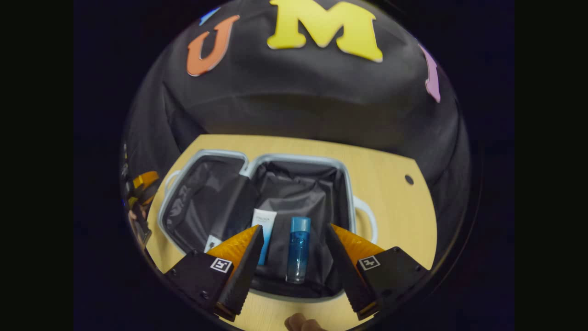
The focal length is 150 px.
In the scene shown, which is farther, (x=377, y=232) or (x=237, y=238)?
(x=377, y=232)

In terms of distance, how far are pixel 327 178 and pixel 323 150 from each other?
0.645 ft

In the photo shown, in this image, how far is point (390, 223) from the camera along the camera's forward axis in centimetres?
32.1

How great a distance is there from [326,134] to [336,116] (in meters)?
0.099

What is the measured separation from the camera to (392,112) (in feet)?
1.418

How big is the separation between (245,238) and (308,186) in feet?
0.859

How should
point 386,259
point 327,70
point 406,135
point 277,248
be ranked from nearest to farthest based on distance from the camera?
point 386,259 → point 277,248 → point 327,70 → point 406,135

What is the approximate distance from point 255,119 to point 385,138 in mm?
539

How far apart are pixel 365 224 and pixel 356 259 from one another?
290 mm

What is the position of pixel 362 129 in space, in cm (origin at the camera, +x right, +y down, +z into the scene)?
(29.0, -23.1, 53.6)

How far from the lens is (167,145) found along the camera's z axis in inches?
17.88

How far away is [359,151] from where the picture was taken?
1.713 feet

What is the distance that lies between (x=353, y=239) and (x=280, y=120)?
0.535m

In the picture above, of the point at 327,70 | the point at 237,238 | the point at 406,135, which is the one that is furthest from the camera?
the point at 406,135

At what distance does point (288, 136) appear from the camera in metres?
0.595

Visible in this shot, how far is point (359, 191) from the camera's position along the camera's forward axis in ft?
1.309

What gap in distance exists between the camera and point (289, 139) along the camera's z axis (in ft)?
1.772

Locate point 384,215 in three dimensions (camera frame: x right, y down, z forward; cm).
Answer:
(25.1, 11.0, 33.9)

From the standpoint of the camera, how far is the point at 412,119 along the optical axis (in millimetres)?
416

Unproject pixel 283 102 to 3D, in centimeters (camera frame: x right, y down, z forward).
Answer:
(-2.6, -31.3, 48.0)

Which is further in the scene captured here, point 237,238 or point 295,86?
point 295,86

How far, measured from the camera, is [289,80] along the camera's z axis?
1.357 ft

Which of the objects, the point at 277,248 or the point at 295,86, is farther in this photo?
the point at 295,86
